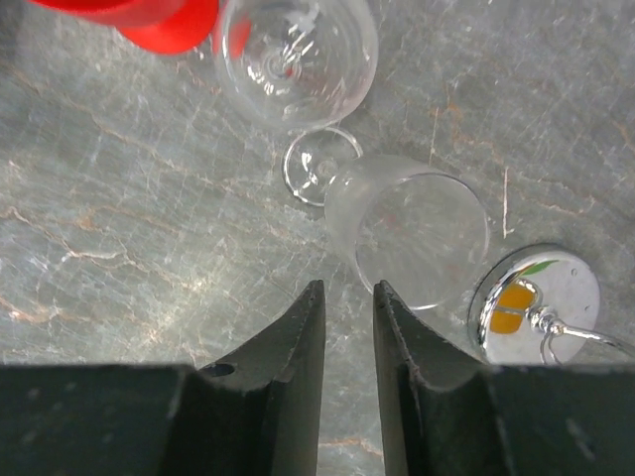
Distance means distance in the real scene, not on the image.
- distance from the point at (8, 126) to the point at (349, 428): 389 mm
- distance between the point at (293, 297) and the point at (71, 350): 184 mm
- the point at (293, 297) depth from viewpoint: 383 mm
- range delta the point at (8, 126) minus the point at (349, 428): -129 mm
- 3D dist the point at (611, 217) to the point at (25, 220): 523 mm
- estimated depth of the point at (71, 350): 365 mm
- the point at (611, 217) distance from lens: 416 mm
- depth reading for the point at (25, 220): 330 mm
